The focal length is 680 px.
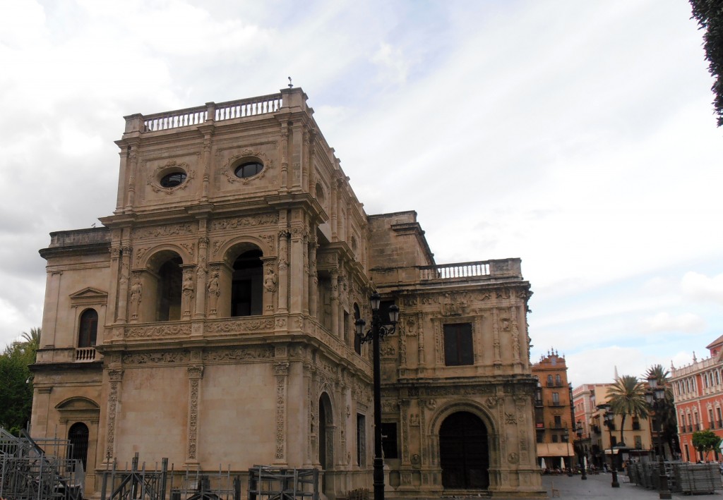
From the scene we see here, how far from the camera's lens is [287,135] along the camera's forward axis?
81.8 feet

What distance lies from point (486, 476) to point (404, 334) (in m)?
7.86

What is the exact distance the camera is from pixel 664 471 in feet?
95.5

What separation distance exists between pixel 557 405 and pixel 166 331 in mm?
65023

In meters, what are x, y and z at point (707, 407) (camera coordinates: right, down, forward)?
(34.41, 15.74, 67.94)

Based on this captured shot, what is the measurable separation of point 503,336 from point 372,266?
7893 millimetres

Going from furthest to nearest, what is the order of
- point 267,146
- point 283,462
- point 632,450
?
1. point 632,450
2. point 267,146
3. point 283,462

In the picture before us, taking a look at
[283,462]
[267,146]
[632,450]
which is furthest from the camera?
[632,450]

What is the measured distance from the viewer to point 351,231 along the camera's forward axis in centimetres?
3241

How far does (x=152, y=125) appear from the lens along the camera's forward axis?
26.9 m

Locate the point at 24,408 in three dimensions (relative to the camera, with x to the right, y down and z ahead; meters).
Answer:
(-19.19, 9.04, 38.84)

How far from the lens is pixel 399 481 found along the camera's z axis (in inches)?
1297

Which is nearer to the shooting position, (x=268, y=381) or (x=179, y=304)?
(x=268, y=381)

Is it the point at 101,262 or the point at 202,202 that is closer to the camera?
the point at 202,202

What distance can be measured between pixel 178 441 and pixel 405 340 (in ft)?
48.6

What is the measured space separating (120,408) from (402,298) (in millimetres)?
15934

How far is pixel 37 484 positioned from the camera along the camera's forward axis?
21.8 m

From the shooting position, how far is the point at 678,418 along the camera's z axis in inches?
2992

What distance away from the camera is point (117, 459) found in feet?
76.0

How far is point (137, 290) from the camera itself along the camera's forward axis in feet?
81.4

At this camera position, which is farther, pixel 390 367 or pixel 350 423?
pixel 390 367

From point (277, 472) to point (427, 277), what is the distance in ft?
55.5

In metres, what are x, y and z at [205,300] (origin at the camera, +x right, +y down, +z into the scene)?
(-5.45, 1.78, 23.89)
